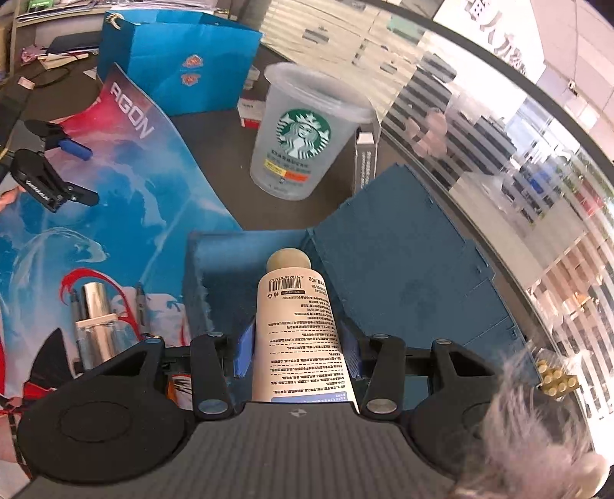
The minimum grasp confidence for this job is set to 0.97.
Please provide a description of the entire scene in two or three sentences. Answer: A black gripper in the foreground grasps a beige bottle covered in small printed text, with an open dark blue box just behind it. A translucent cup with a green Starbucks logo and a bright blue bag or box stand farther back, while a colourful mat with pens and a red cord lies to the left. Another black device reaches in from the left edge, and clear plastic items are visible on the right.
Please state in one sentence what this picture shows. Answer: A black gripper holds a beige bottle with a rounded tan top over an open dark blue box on a cluttered desk.
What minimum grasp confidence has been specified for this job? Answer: 0.97
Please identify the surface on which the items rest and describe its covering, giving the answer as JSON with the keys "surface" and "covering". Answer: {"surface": "dark desk", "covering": "colourful printed mat on the left side"}
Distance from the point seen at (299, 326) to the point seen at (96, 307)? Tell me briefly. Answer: Looks like 0.198 m.
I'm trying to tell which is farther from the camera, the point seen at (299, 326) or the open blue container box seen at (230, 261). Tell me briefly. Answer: My answer is the open blue container box.
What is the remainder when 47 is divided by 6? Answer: The remainder is 5.
